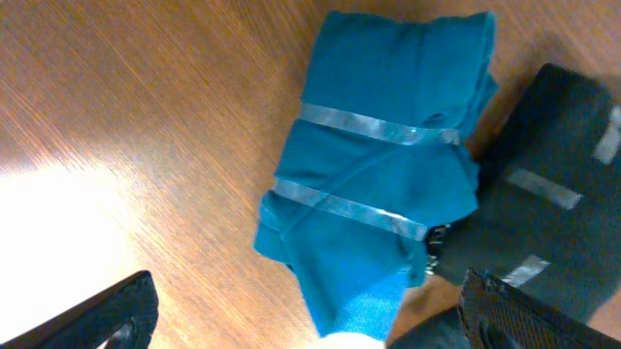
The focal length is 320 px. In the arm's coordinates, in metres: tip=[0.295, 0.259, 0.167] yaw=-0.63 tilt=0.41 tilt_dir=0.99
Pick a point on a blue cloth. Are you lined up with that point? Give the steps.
Blue cloth: pixel (398, 73)
Spot straight below the gripper: (313, 215)
Offset right in the picture: about 0.052 m
Offset up in the picture: about 0.094 m
Picture right, in the arm's axes = (cos(yaw), sin(yaw)) = (cos(-0.63), sin(-0.63)) = (0.808, -0.589)
Picture up, in the arm's axes = (-sin(yaw), cos(yaw)) = (0.589, 0.808)
Move = offset right * picture right + offset up * picture up = 0.052 * (0.808, -0.589) + 0.094 * (0.589, 0.808) = (0.097, 0.045) m
Target = tip + move = (0.295, 0.259) + (0.097, 0.045) = (0.392, 0.304) m
Length of the move = sqrt(0.097^2 + 0.045^2) = 0.107 m
Lined up (within 0.02 m)? 0.107 >= 0.02, so no
